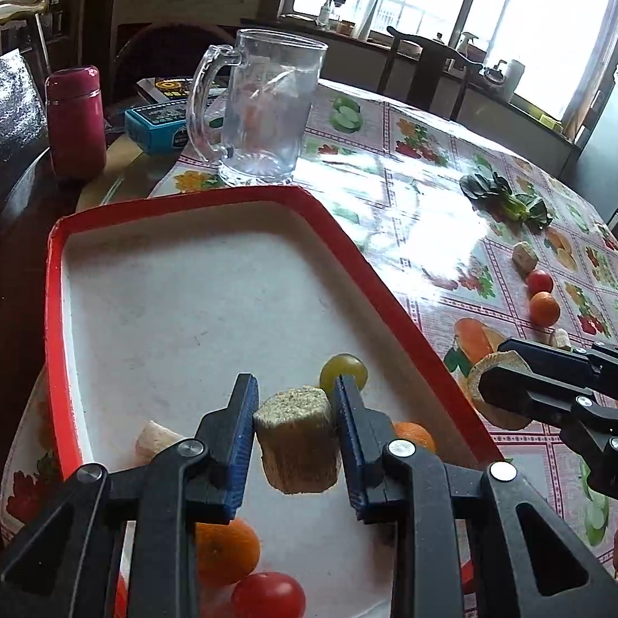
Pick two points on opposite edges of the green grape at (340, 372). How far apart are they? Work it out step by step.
Physical size ≈ 2.6 cm
Edges: (320, 375), (366, 369)
Size in the image = √((366 − 320)² + (375 − 369)²) = 46 px
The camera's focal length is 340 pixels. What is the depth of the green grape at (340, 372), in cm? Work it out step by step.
Depth = focal length × physical size / size in the image = 340 × 2.6 / 46 = 19.2 cm
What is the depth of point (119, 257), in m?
0.223
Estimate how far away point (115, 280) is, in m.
0.210
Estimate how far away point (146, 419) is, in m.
0.159
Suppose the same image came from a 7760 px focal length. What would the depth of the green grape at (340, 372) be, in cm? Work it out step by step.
Depth = focal length × physical size / size in the image = 7760 × 2.6 / 46 = 438.6 cm
